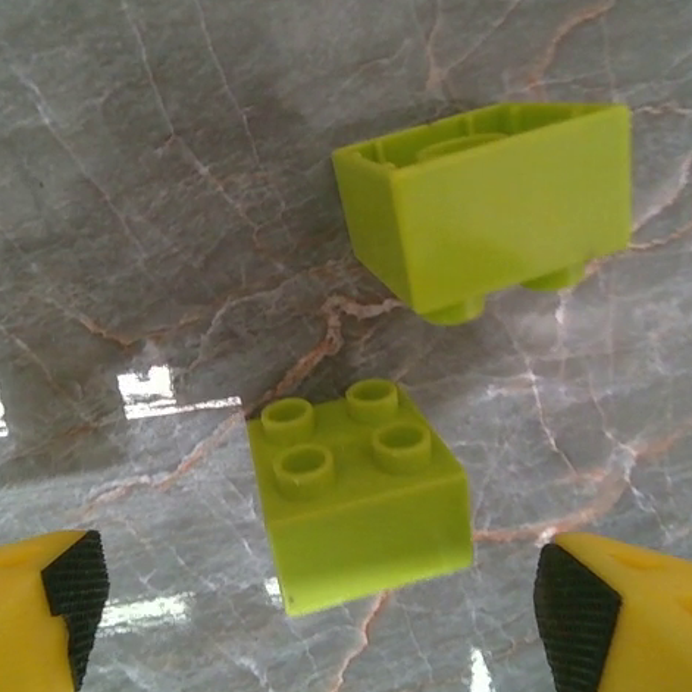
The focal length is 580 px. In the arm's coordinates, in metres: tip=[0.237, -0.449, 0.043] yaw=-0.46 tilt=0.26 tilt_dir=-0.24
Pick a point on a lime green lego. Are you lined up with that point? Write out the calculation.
Lime green lego: pixel (360, 487)
Spot straight below the gripper: (320, 559)
Error right in the image ≈ 0.006 m
Error up in the image ≈ 0.015 m
Image right, in the arm's axes = (cos(yaw), sin(yaw)) = (cos(-0.46), sin(-0.46)) = (0.896, -0.444)
Image up, in the arm's axes = (-sin(yaw), cos(yaw)) = (0.444, 0.896)
Move = error right × image right + error up × image up = 0.006 × (0.896, -0.444) + 0.015 × (0.444, 0.896) = (0.012, 0.011) m
Goal = tip + move = (0.237, -0.449) + (0.012, 0.011) = (0.249, -0.438) m
Length of the move = √(0.012² + 0.011²) = 0.016 m
Lined up (within 0.02 m)? 0.016 < 0.02, so yes
